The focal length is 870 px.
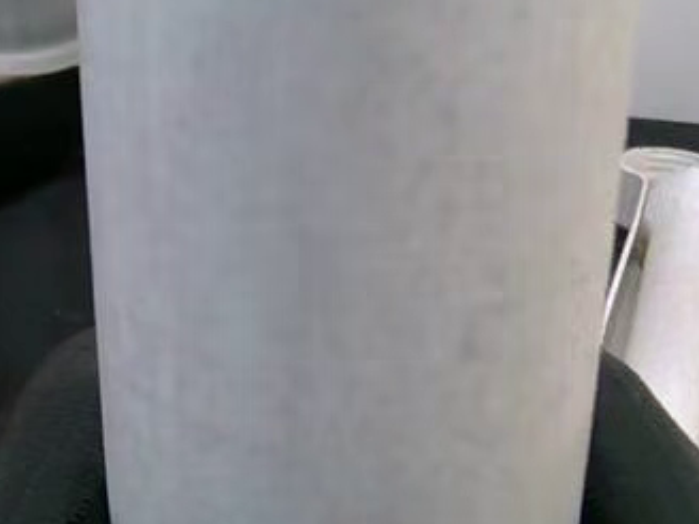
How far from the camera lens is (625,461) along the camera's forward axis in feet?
0.224

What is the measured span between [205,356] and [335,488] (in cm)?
1.1

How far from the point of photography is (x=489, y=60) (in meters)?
0.052

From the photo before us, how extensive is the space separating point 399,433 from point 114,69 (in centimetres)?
2.9

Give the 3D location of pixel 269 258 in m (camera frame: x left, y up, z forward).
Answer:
(0.005, 0.000, 0.051)

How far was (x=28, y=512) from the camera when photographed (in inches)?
2.32

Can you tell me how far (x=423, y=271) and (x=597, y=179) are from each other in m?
0.014

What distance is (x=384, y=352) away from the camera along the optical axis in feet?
0.171

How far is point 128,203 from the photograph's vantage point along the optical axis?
0.054 meters

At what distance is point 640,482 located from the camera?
0.218 feet

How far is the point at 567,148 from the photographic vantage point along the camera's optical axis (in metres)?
0.055

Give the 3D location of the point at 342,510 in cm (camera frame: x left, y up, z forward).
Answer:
(0.1, -1.5, 5.4)

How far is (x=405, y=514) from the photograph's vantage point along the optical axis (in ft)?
0.179

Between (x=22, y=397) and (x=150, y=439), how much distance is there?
0.069ft

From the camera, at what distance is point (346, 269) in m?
0.051

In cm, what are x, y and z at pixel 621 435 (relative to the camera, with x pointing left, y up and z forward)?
(-2.1, -1.3, 7.0)

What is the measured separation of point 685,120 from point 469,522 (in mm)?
612
